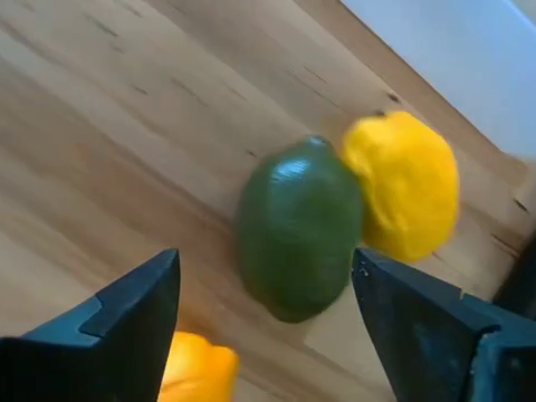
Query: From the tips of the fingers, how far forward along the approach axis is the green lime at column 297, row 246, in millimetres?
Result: around 27 mm
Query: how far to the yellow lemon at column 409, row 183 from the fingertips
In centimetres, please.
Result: around 7 cm
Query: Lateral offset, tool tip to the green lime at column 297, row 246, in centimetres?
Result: right 1 cm
